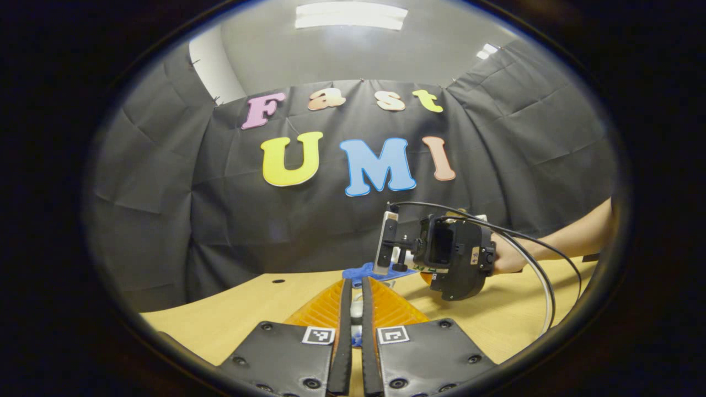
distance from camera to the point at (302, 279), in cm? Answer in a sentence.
Along the camera's viewing axis, the point at (302, 279) is 69.3 centimetres out.
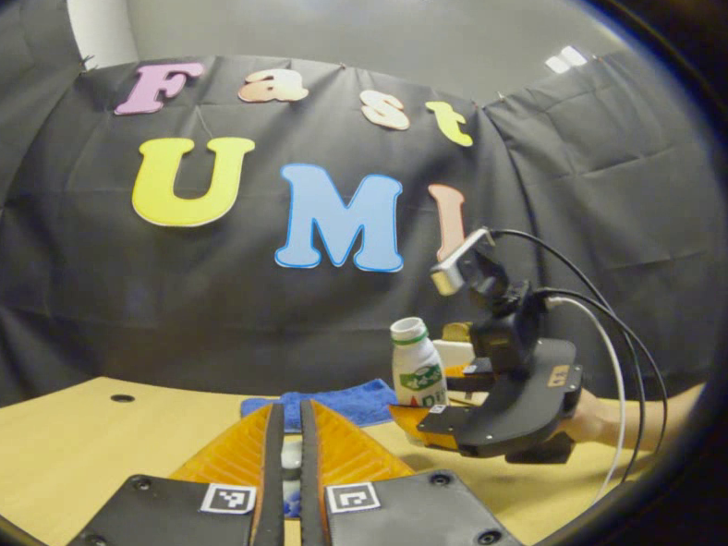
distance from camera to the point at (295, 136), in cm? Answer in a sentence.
Along the camera's viewing axis, the point at (295, 136) is 82.3 centimetres out.
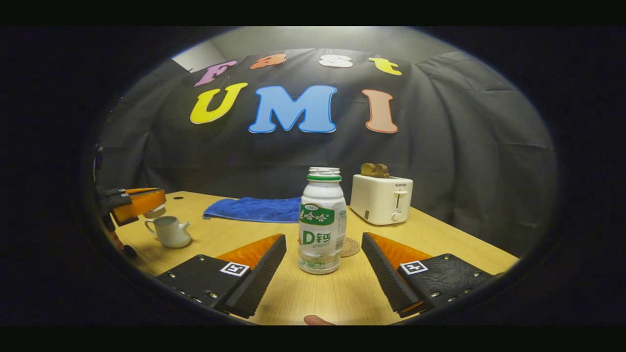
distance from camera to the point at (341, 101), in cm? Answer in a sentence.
Along the camera's viewing axis, the point at (341, 101) is 49.4 centimetres out.
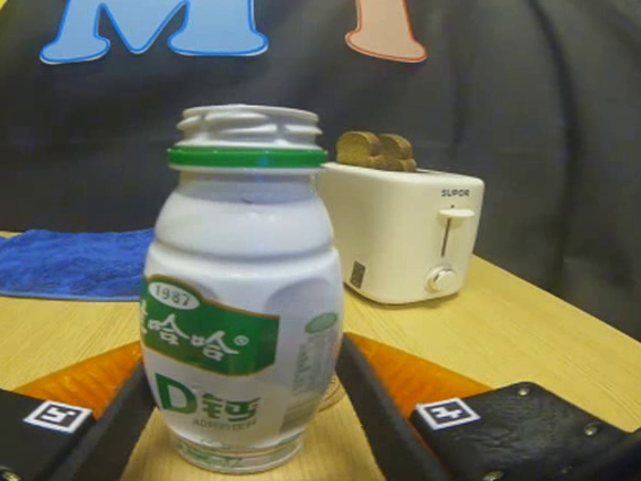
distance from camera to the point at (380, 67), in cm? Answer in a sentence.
Along the camera's viewing axis, the point at (380, 67) is 45.5 centimetres out.
